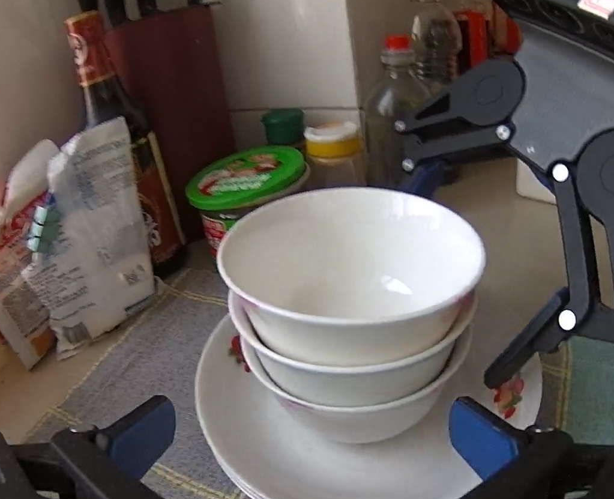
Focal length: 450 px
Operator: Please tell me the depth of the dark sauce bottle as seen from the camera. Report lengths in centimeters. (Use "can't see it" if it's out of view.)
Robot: 36.4 cm
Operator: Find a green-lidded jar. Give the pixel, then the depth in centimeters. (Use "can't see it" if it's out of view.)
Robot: <249, 193>, 33.9 cm
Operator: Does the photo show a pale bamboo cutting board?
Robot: No
